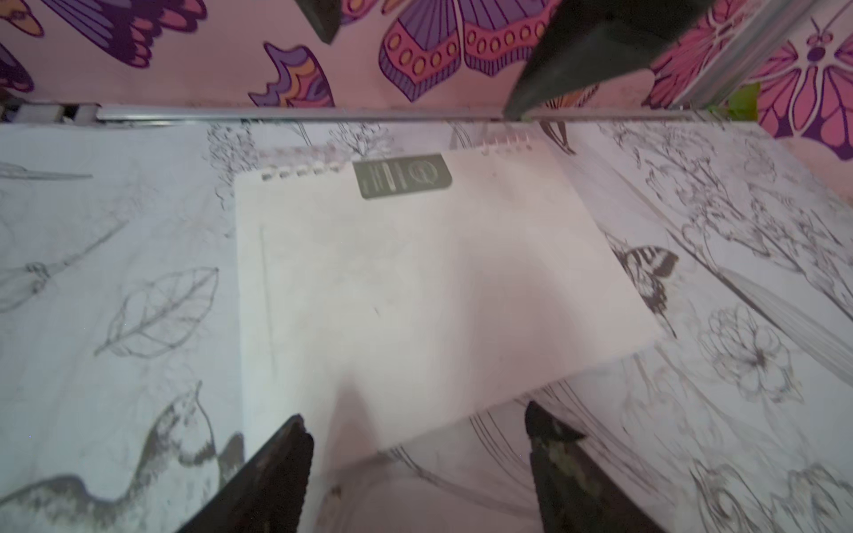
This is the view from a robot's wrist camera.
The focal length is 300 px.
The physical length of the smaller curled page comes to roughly 21.7 centimetres.
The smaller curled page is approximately 14.9 centimetres in width.
